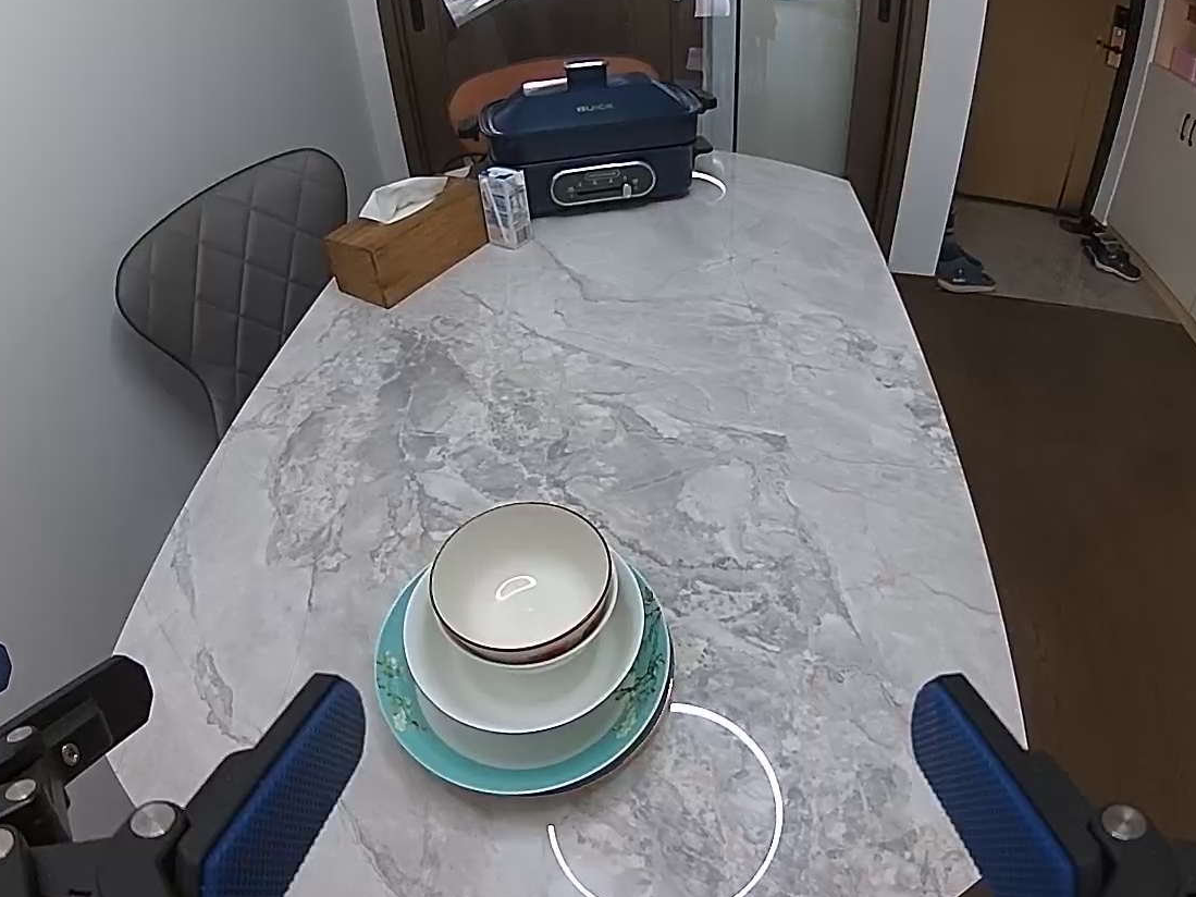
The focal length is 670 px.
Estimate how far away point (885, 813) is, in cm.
38.8
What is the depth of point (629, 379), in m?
0.684
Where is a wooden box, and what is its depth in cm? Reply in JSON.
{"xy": [382, 266], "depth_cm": 76.2}
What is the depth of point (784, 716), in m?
0.442
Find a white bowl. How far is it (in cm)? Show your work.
Location: (521, 580)
Edges: (430, 583), (613, 583)
Span in pixels = 613 − 430 = 183 px
Actual span ≈ 11.6 cm
Distance from the camera = focal length × actual span / span in pixels = 670 × 11.6 / 183 = 42.5 cm
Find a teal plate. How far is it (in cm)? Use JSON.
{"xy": [642, 693], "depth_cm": 41.4}
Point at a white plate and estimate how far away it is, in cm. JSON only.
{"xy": [479, 693], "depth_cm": 38.3}
